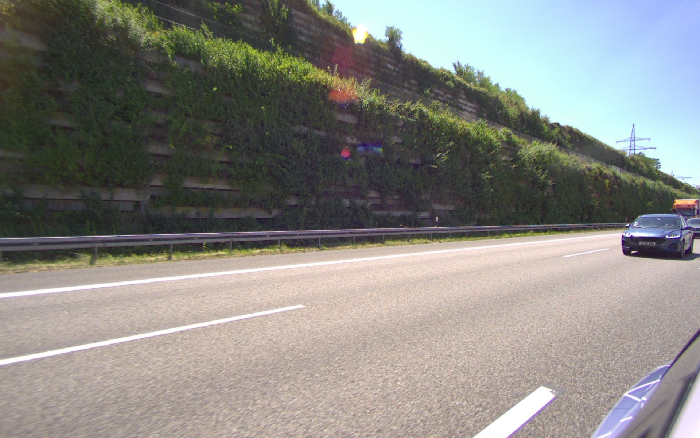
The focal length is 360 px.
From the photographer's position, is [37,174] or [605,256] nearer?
[37,174]

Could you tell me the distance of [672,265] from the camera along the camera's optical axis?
11.1 m

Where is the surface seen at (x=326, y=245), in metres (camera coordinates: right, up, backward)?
(-0.85, -1.36, -16.62)

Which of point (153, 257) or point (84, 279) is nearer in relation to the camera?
point (84, 279)

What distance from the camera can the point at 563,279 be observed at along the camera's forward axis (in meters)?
8.40

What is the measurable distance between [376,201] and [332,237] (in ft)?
19.7

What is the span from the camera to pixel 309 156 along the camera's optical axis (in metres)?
18.9

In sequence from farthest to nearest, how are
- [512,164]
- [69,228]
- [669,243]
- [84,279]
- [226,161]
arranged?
[512,164]
[226,161]
[669,243]
[69,228]
[84,279]

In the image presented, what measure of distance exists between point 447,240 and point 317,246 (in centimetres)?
822

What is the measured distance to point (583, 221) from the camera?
44.3 metres

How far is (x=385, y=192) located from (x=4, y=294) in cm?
1808

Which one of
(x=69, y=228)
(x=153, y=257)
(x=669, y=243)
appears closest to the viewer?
(x=153, y=257)

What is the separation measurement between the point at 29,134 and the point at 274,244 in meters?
9.08

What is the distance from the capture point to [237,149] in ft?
54.1

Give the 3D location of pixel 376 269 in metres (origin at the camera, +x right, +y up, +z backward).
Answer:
(0.82, -1.39, -9.55)

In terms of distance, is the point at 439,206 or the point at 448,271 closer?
the point at 448,271

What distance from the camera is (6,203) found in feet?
36.1

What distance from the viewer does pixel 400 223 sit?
22638 mm

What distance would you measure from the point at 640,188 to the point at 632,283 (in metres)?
78.3

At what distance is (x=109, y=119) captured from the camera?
1349 cm

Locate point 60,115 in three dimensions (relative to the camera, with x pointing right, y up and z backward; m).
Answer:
(-9.87, 3.33, -12.56)

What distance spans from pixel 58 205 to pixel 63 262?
168 inches

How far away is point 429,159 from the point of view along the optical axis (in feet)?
83.4
